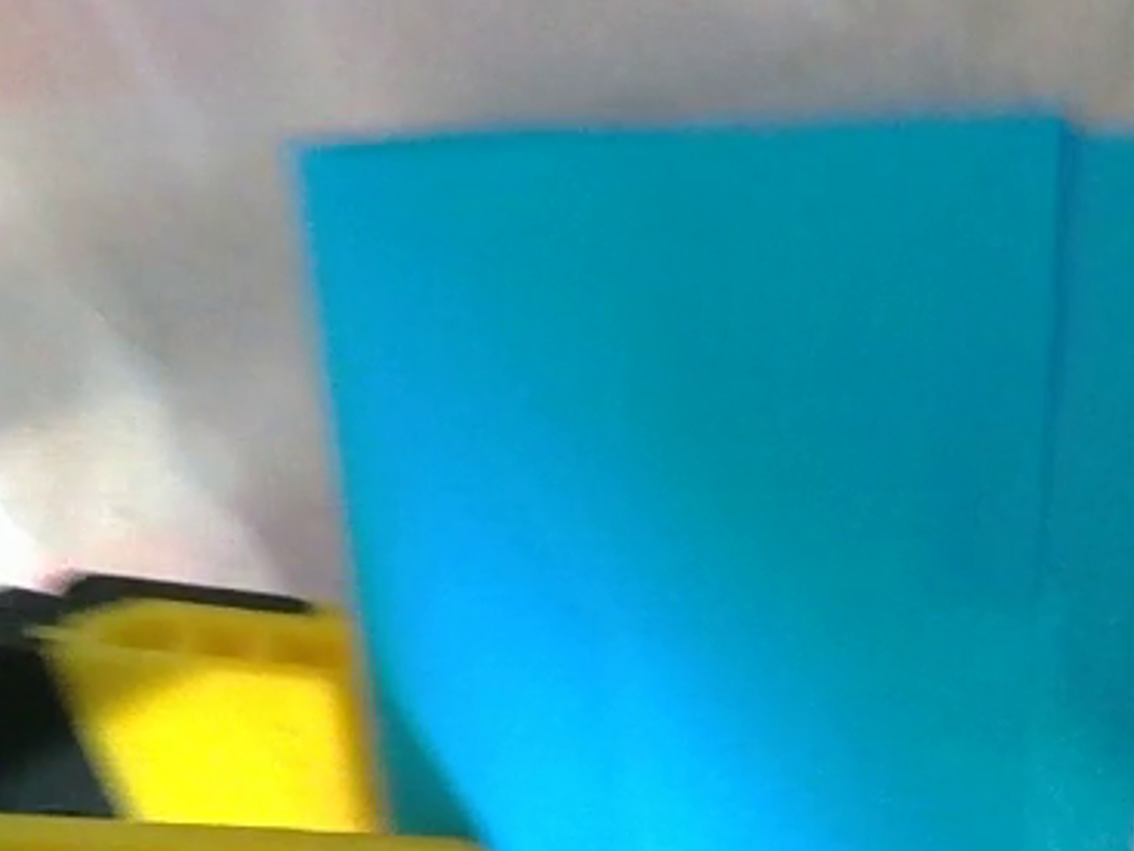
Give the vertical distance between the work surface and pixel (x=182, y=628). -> 30 mm
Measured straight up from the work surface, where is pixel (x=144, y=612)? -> 33 mm
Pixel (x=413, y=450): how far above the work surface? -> 18 mm
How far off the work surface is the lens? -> 85 mm
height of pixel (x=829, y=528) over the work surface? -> 0 mm
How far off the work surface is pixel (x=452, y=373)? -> 15 mm
